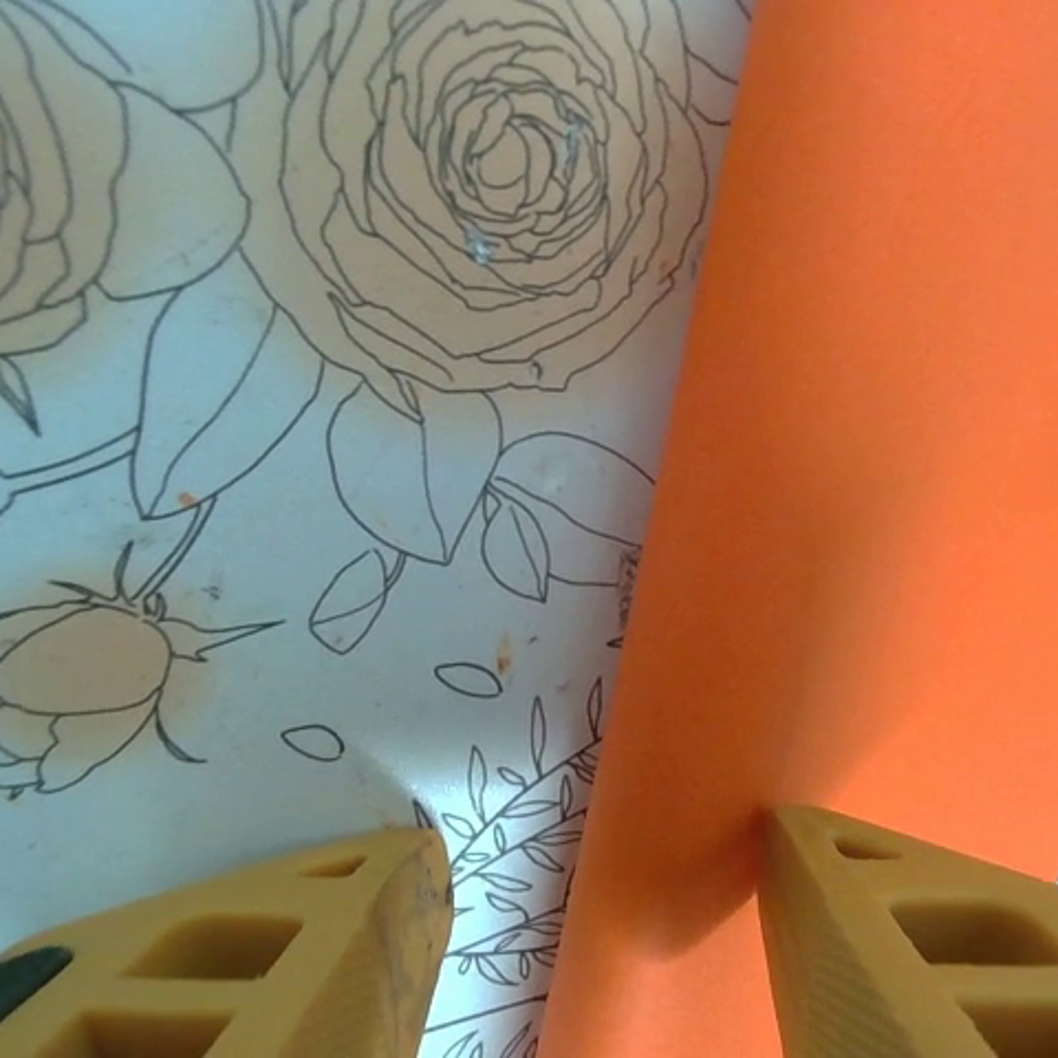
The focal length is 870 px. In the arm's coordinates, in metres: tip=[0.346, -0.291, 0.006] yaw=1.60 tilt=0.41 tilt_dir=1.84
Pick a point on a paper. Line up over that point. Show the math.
Paper: at (283, 307)
Going straight down, the gripper lands at: (592, 852)
Error right in the picture ≈ -0.024 m
Error up in the picture ≈ 0.059 m
Picture right, in the arm's axes = (cos(yaw), sin(yaw)) = (cos(1.60), sin(1.60)) = (-0.029, 1.000)
Picture up, in the arm's axes = (-sin(yaw), cos(yaw)) = (-1.000, -0.029)
Move = error right × picture right + error up × picture up = -0.024 × (-0.029, 1.000) + 0.059 × (-1.000, -0.029) = (-0.058, -0.026) m
New position = tip + move = (0.346, -0.291) + (-0.058, -0.026) = (0.288, -0.317) m
Length of the move = √((-0.058)² + (-0.026)²) = 0.064 m
Lined up to begin with (within 0.02 m)? 0.064 ≥ 0.02, so no
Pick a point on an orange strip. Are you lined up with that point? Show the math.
Orange strip: at (997, 258)
Going straight down, the gripper lands at: (592, 852)
Error right in the picture ≈ 0.044 m
Error up in the picture ≈ 0.060 m
Picture right, in the arm's axes = (cos(yaw), sin(yaw)) = (cos(1.60), sin(1.60)) = (-0.029, 1.000)
Picture up, in the arm's axes = (-sin(yaw), cos(yaw)) = (-1.000, -0.029)
Move = error right × picture right + error up × picture up = 0.044 × (-0.029, 1.000) + 0.060 × (-1.000, -0.029) = (-0.061, 0.042) m
New position = tip + move = (0.346, -0.291) + (-0.061, 0.042) = (0.285, -0.249) m
Length of the move = √((-0.061)² + 0.042²) = 0.074 m
Lined up (within 0.02 m)? 0.074 ≥ 0.02, so no
